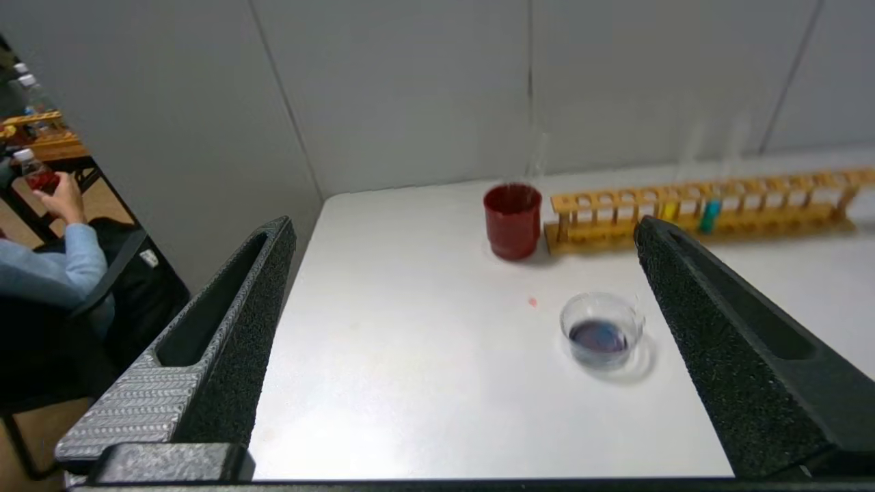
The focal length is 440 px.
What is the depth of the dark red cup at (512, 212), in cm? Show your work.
Real size ≈ 11.1 cm
Edges: (512, 183), (512, 260)
Size in pixels = 260 − 183 = 77 px
Depth = focal length × real size / size in pixels = 440 × 11.1 / 77 = 63.4 cm
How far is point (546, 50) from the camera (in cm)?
67.0
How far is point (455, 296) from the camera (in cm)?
60.6
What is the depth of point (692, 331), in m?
0.096
